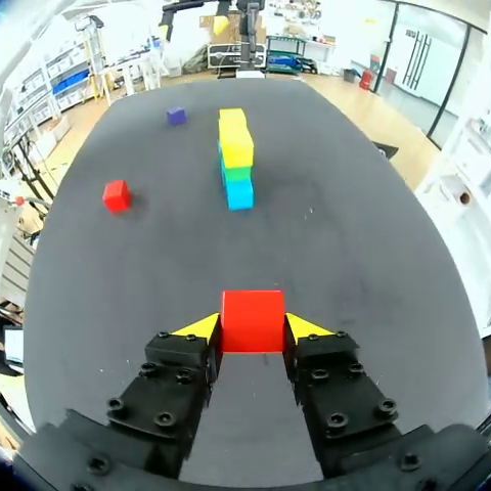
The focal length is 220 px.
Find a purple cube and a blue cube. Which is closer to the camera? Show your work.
Purple cube: at (175, 115), depth ≈ 37.1 cm
Blue cube: at (238, 189), depth ≈ 25.2 cm
Comparison: 25.2 < 37.1
Closer: blue cube
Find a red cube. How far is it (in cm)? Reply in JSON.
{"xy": [116, 193], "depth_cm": 23.6}
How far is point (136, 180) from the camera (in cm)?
29.2
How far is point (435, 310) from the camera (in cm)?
21.2
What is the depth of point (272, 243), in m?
0.25
